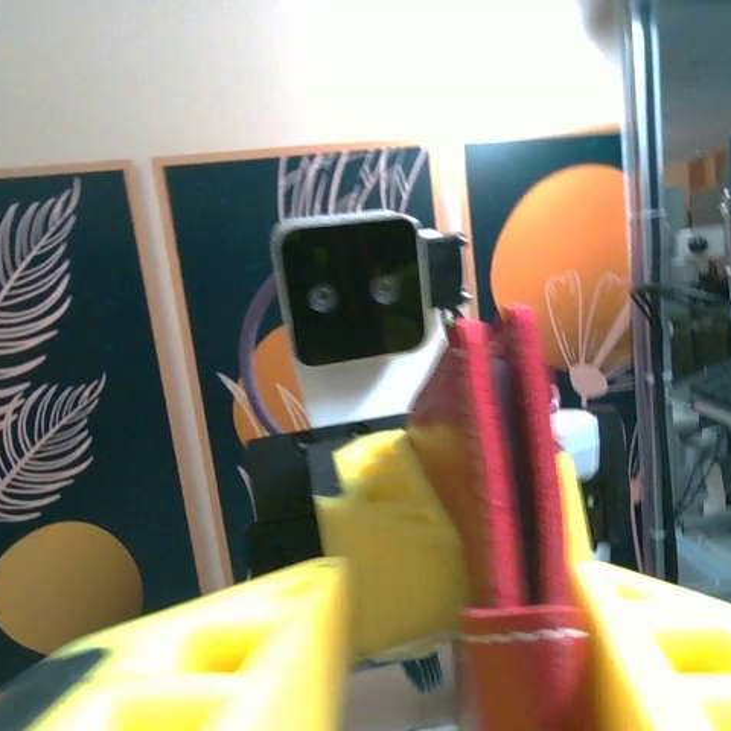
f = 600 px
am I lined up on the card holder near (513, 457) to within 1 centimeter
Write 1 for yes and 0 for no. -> 0
